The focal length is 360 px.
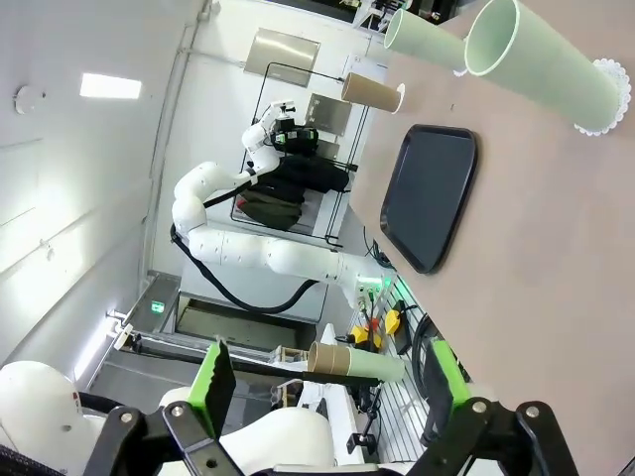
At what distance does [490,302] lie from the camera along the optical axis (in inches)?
16.89

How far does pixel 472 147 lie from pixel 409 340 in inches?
21.68

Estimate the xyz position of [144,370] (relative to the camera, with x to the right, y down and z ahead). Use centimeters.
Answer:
(-175.1, 122.3, 314.6)

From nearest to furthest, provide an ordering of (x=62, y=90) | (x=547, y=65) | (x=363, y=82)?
(x=547, y=65) < (x=363, y=82) < (x=62, y=90)

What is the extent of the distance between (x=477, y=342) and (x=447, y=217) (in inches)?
9.11

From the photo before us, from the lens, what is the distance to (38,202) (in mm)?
1778

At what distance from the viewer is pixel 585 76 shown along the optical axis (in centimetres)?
23.6

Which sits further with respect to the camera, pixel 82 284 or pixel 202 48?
pixel 202 48

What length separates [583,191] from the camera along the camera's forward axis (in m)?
0.301

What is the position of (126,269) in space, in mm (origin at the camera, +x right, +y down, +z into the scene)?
(-2306, 255, 3856)

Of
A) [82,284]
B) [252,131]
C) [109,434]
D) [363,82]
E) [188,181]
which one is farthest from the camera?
[82,284]

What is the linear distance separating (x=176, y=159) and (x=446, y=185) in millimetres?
4124

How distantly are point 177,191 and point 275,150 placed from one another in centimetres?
37.6

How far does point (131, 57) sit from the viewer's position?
2431mm

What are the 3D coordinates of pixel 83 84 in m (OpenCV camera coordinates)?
(-1.620, -1.120, 1.902)

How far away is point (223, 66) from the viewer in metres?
3.745

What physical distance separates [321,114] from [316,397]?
3.519m

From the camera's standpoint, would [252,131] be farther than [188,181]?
Yes

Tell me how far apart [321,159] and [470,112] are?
373.0 centimetres

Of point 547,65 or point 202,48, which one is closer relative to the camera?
point 547,65

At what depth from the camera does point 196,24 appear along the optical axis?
11.503 ft

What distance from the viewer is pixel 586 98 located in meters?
0.249

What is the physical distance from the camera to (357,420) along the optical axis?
1.021 meters
